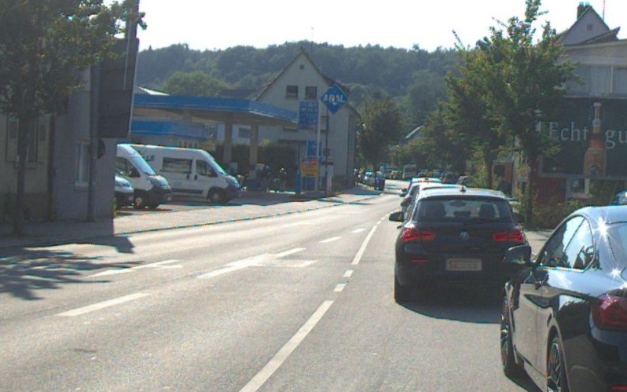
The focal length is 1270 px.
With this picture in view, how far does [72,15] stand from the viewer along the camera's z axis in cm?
3205

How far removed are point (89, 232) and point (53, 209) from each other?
169 inches

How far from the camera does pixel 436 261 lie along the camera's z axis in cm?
1545

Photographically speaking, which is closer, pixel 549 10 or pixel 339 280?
pixel 339 280

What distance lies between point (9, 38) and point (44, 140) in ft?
26.4

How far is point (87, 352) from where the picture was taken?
11.3 metres

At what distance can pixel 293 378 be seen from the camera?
10.0 m

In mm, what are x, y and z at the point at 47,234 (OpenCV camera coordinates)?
(-6487, 899, 32188)

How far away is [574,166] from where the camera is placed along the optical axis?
141ft

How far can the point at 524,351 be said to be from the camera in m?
9.61

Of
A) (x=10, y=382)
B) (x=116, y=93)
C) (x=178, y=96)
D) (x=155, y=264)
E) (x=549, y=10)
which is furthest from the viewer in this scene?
(x=178, y=96)

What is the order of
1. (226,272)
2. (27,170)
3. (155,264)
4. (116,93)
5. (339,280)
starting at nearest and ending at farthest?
(339,280)
(226,272)
(155,264)
(27,170)
(116,93)

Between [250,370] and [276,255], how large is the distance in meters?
16.3

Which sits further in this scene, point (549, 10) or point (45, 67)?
point (549, 10)

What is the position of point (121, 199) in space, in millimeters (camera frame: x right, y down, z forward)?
(-6830, 123, 46624)

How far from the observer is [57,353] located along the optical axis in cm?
1112

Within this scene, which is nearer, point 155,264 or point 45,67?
point 155,264

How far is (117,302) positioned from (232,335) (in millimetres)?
3568

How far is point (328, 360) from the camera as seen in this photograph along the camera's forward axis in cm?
1092

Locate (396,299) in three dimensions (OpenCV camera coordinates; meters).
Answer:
(1.08, 1.29, 16.54)

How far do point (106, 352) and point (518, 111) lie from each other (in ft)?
100

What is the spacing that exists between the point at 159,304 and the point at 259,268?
6.95m

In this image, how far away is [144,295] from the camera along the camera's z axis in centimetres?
1699
